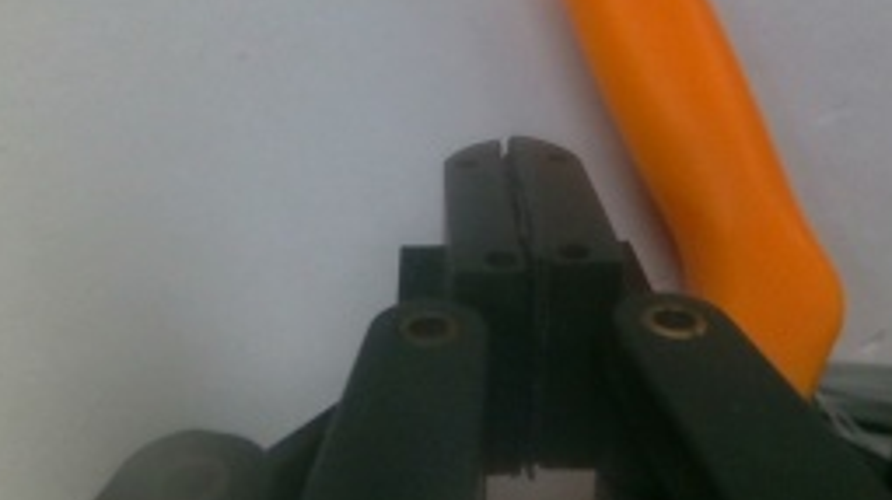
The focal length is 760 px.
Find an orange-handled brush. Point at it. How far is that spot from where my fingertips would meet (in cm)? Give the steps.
Where the fingertips would meet: pixel (499, 204), depth ≈ 11.2 cm
Orange-handled brush: pixel (680, 110), depth ≈ 10.2 cm
Forward = object depth - fingertip depth = 10.2 - 11.2 = -1.0 cm
Right of the fingertips ≈ 2.3 cm
Down from the fingertips ≈ -1.3 cm
Distance = √(forward² + right² + down²) = √((-1.0)² + 2.3² + (-1.3)²) = 2.8 cm
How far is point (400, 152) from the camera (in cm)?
13.8
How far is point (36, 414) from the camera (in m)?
0.118
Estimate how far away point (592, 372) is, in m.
0.077
